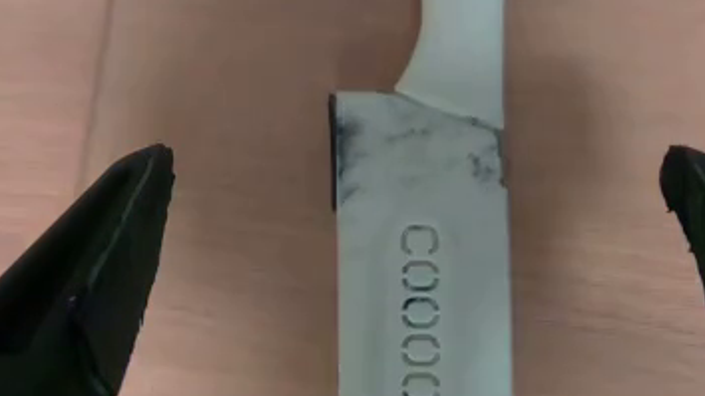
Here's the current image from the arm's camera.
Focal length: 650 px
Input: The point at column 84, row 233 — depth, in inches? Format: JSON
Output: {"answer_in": 4.1}
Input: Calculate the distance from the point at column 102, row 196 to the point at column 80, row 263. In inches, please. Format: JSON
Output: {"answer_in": 0.5}
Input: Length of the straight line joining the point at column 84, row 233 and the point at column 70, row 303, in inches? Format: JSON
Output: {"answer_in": 0.6}
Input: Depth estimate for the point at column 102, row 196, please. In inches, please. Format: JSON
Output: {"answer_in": 4.2}
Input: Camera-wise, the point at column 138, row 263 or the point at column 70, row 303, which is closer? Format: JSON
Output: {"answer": "point at column 70, row 303"}
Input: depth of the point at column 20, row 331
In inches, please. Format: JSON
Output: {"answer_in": 3.6}
